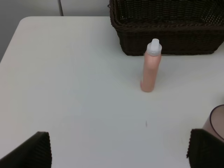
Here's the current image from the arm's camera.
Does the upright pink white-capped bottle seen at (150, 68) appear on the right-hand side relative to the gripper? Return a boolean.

True

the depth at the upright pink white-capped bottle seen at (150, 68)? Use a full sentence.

The estimated depth of the upright pink white-capped bottle seen at (150, 68) from the camera is 0.411 meters.

